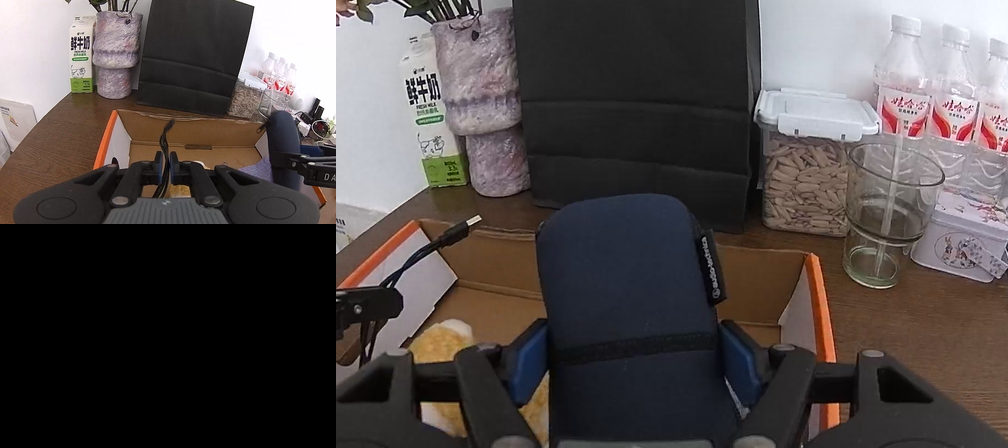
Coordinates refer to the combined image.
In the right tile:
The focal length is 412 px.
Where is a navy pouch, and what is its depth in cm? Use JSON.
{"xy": [629, 284], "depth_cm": 12.9}
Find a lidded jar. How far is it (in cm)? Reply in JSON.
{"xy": [807, 173], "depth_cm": 35.9}
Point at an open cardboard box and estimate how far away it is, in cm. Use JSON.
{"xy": [817, 301], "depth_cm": 21.3}
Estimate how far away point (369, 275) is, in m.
0.276
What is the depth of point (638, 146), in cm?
41.0
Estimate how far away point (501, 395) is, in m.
0.071
